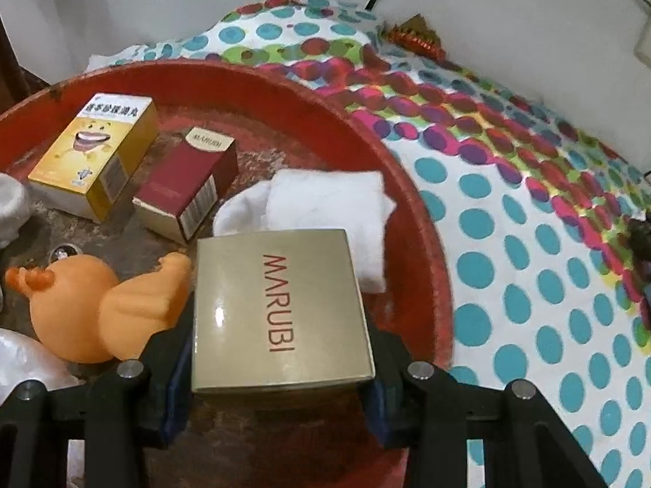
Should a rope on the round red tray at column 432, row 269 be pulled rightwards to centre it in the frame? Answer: no
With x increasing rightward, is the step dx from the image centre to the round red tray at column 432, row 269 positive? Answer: yes
